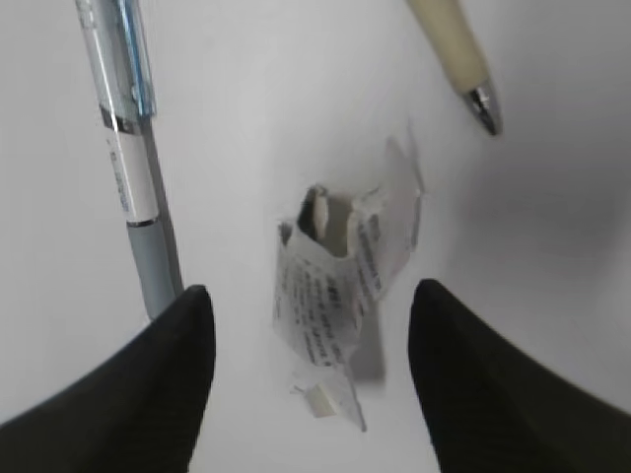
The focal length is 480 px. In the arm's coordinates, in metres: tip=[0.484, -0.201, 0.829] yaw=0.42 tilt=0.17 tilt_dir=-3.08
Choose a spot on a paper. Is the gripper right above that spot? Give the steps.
Paper: pixel (336, 288)
Spot straight below the gripper: (318, 297)
Error right in the image ≈ 0.005 m
Error up in the image ≈ 0.006 m
Image right, in the arm's axes = (cos(yaw), sin(yaw)) = (cos(0.42), sin(0.42)) = (0.913, 0.408)
Image up, in the arm's axes = (-sin(yaw), cos(yaw)) = (-0.408, 0.913)
Move = error right × image right + error up × image up = 0.005 × (0.913, 0.408) + 0.006 × (-0.408, 0.913) = (0.002, 0.008) m
Target = tip + move = (0.484, -0.201) + (0.002, 0.008) = (0.486, -0.193) m
Distance to move = √(0.002² + 0.008²) = 0.008 m
Lined up (within 0.02 m)? 0.008 < 0.02, so yes
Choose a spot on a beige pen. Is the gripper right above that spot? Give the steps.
Beige pen: pixel (441, 17)
Spot straight below the gripper: (318, 297)
Error right in the image ≈ 0.029 m
Error up in the image ≈ 0.072 m
Image right, in the arm's axes = (cos(yaw), sin(yaw)) = (cos(0.42), sin(0.42)) = (0.913, 0.408)
Image up, in the arm's axes = (-sin(yaw), cos(yaw)) = (-0.408, 0.913)
Move = error right × image right + error up × image up = 0.029 × (0.913, 0.408) + 0.072 × (-0.408, 0.913) = (-0.003, 0.078) m
Target = tip + move = (0.484, -0.201) + (-0.003, 0.078) = (0.481, -0.123) m
Distance to move = √((-0.003)² + 0.078²) = 0.078 m
Lined up (within 0.02 m)? 0.078 ≥ 0.02, so no
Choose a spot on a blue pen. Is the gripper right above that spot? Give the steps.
Blue pen: pixel (110, 22)
Spot straight below the gripper: (318, 297)
Error right in the image ≈ -0.067 m
Error up in the image ≈ 0.070 m
Image right, in the arm's axes = (cos(yaw), sin(yaw)) = (cos(0.42), sin(0.42)) = (0.913, 0.408)
Image up, in the arm's axes = (-sin(yaw), cos(yaw)) = (-0.408, 0.913)
Move = error right × image right + error up × image up = -0.067 × (0.913, 0.408) + 0.070 × (-0.408, 0.913) = (-0.090, 0.037) m
Target = tip + move = (0.484, -0.201) + (-0.090, 0.037) = (0.394, -0.164) m
Distance to move = √((-0.090)² + 0.037²) = 0.097 m
Lined up (within 0.02 m)? 0.097 ≥ 0.02, so no
